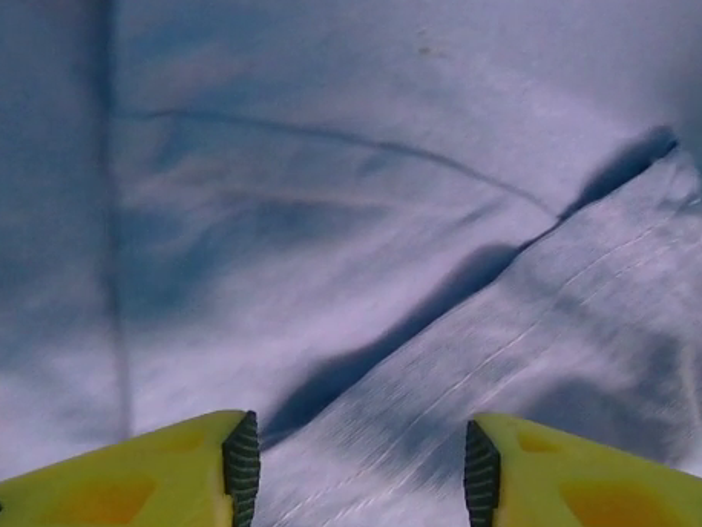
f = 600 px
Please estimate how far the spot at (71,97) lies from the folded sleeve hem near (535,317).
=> About 10.9 cm
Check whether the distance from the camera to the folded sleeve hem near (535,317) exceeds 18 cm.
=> No
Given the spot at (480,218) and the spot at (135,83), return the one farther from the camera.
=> The spot at (480,218)
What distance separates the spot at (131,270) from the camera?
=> About 11.3 cm
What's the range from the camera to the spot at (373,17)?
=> About 11.7 cm
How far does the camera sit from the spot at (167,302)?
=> About 11.8 cm
